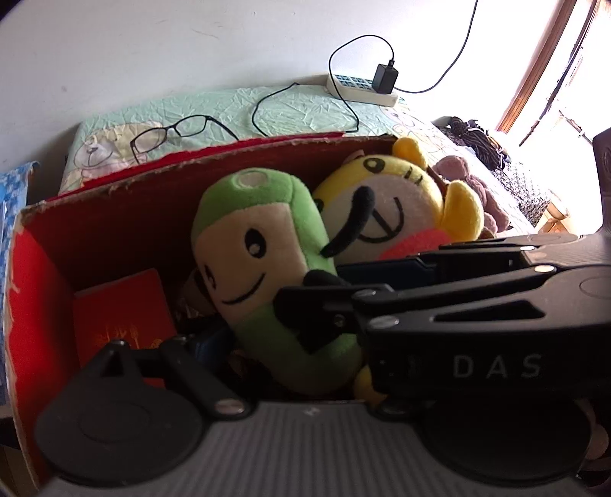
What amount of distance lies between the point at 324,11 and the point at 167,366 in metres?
0.653

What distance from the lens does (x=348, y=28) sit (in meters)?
0.492

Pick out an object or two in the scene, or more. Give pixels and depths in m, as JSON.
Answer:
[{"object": "red booklet", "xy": [122, 317], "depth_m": 0.162}]

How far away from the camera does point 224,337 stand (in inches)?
4.82

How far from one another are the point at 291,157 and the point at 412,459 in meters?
0.184

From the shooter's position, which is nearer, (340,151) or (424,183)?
(424,183)

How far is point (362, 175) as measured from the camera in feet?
0.604

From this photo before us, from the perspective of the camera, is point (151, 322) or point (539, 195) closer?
point (151, 322)

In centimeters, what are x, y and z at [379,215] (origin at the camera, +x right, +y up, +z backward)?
(3.9, 2.4, -16.8)

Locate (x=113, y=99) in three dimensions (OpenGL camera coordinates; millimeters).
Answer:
(-379, 289, -374)

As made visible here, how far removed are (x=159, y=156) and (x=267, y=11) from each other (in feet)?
1.175

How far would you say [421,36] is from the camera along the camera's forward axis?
0.574 meters

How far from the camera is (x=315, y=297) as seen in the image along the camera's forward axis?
0.341 ft

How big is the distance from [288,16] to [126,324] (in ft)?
1.921

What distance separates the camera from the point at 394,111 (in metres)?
0.594

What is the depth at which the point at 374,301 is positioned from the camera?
0.083m

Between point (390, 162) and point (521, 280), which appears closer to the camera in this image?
point (521, 280)

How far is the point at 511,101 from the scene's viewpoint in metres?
1.018
